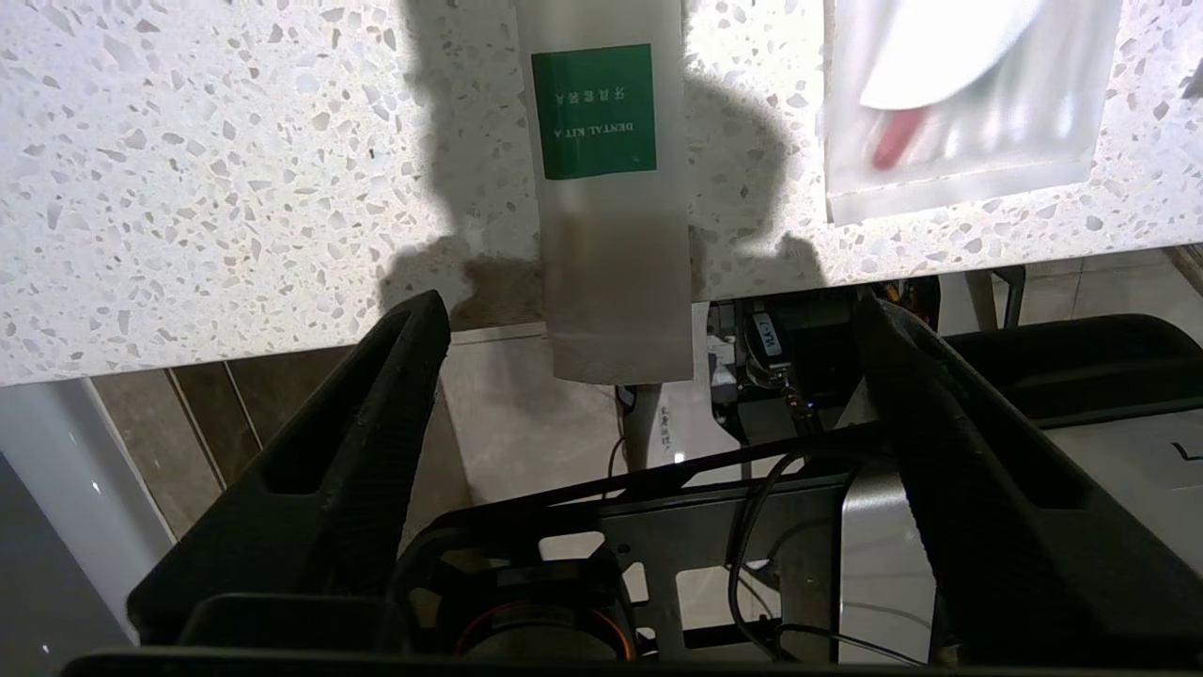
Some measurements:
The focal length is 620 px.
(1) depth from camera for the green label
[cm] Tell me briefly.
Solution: Measured from the camera, the green label is 14.1 cm away.
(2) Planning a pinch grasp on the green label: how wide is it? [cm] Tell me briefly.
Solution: From the image, the width of the green label is estimated at 2.7 cm.
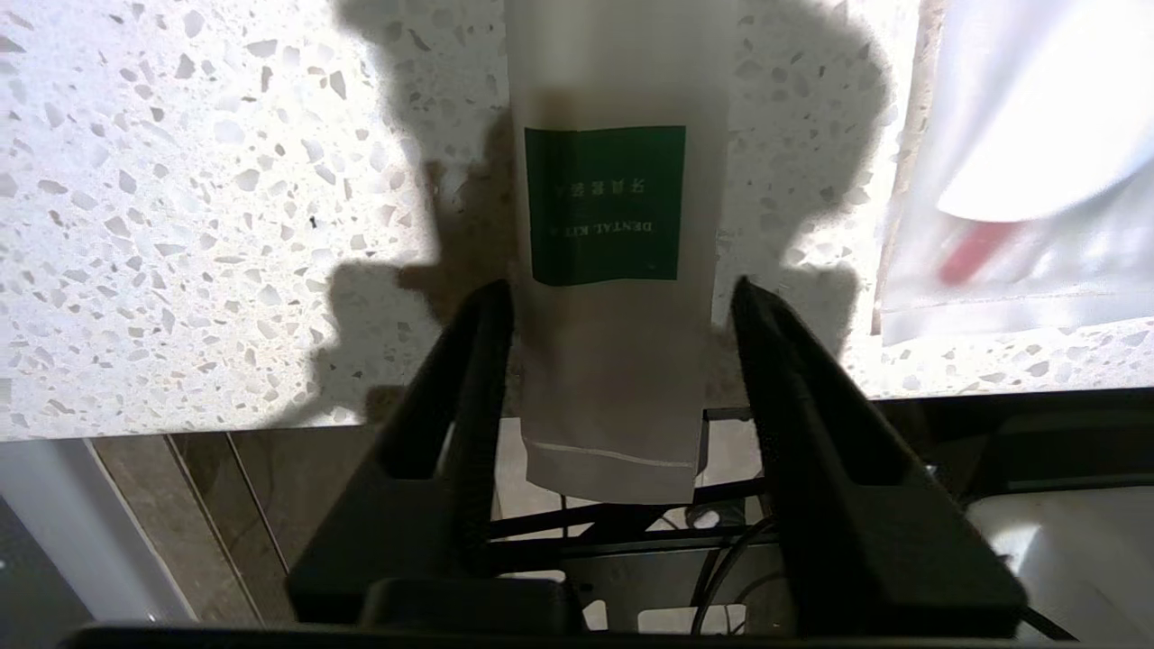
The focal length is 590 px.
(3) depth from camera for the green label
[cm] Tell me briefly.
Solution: Measured from the camera, the green label is 10.7 cm away.
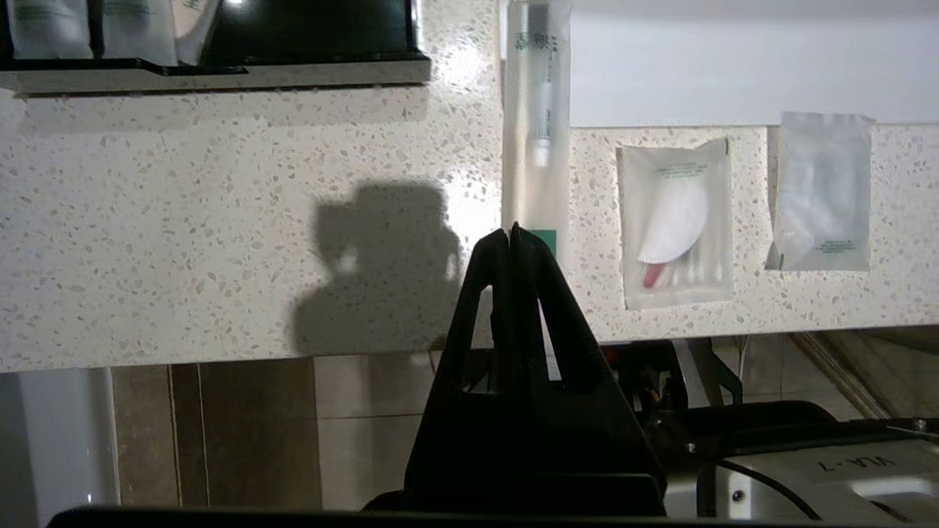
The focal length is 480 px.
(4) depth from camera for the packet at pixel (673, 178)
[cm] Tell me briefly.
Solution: Measured from the camera, the packet at pixel (673, 178) is 27.6 cm away.
